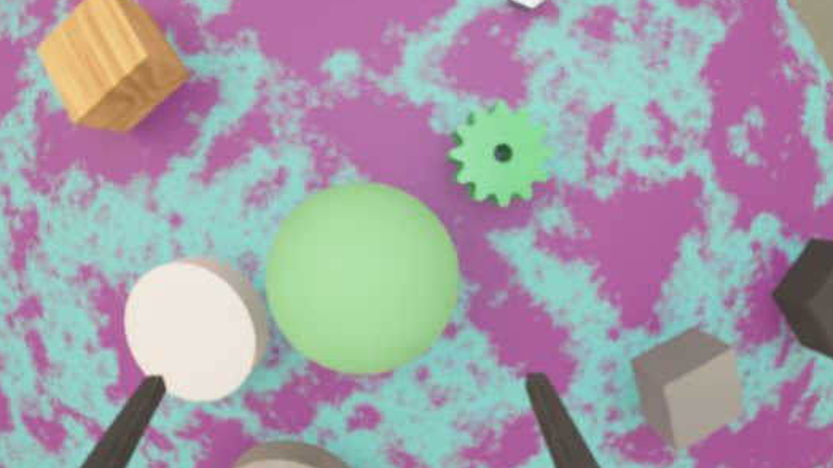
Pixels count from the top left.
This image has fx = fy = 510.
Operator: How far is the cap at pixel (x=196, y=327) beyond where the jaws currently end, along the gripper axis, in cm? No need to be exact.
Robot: approx. 9 cm
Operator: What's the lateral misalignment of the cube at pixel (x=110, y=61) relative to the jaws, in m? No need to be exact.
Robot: left by 0.09 m
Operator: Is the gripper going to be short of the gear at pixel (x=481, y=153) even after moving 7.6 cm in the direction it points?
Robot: yes
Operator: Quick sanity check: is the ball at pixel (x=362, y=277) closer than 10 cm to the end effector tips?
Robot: yes
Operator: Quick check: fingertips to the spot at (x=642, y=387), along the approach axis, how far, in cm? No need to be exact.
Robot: approx. 8 cm
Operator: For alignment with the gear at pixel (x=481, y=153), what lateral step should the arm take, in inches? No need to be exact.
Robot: right by 2 in
